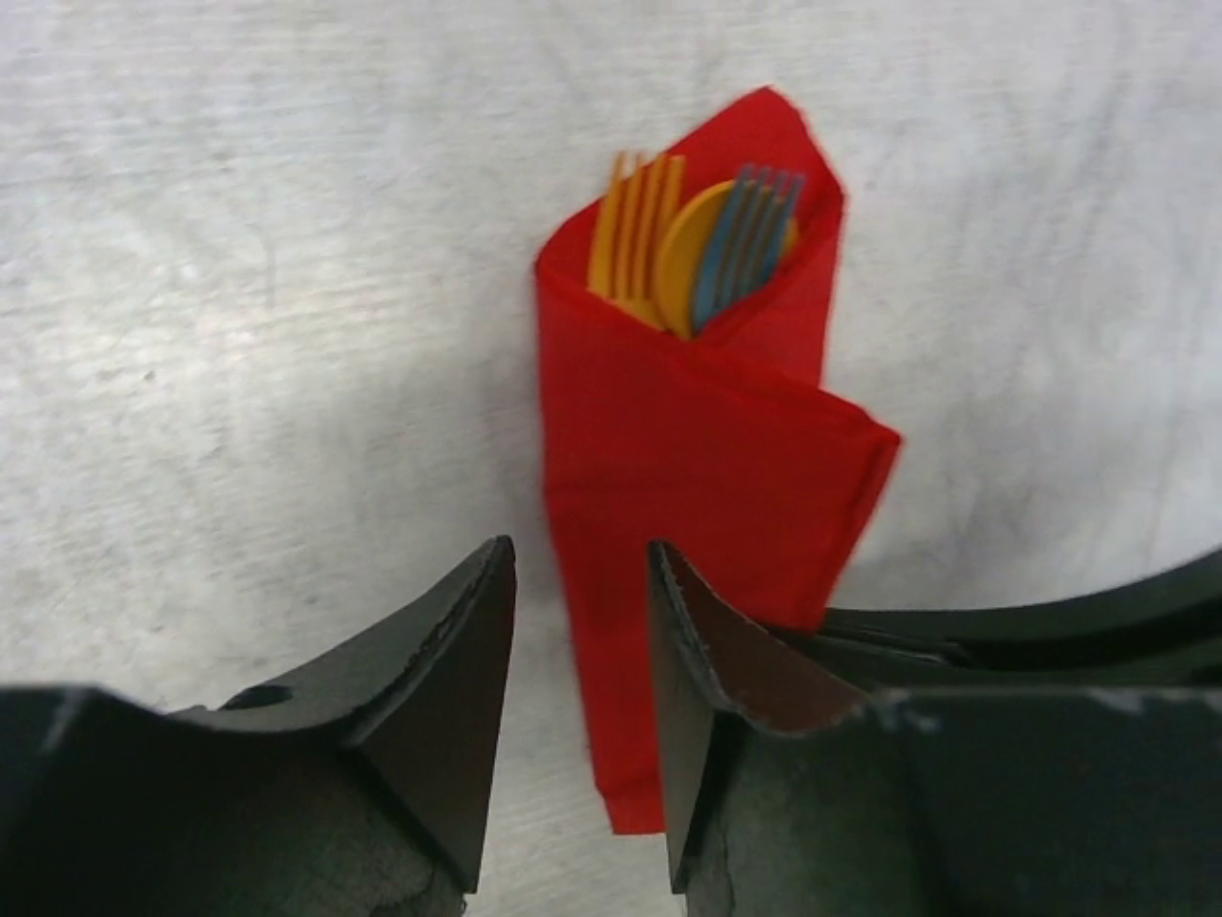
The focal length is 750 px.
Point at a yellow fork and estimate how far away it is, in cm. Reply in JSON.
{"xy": [638, 209], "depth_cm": 19.7}
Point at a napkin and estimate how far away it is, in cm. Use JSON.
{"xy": [707, 444], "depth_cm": 17.4}
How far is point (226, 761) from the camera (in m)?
0.043
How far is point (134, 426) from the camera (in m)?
0.176
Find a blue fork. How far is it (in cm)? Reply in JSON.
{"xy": [739, 258], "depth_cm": 19.9}
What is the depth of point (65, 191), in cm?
16.6
